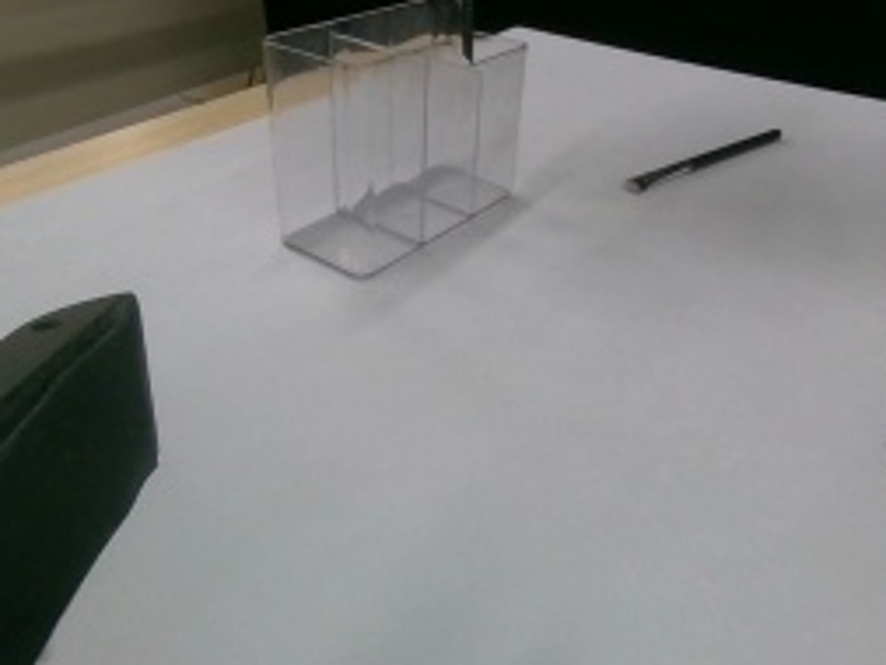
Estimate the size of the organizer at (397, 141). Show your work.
Actual size ~ 12.4 cm
Edge pixels: (388, 7), (415, 247)
Size in pixels = sqrt((415 - 388)**2 + (247 - 7)**2) = 242 px
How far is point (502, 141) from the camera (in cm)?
39.7
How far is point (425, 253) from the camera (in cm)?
37.1
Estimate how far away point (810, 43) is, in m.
0.86
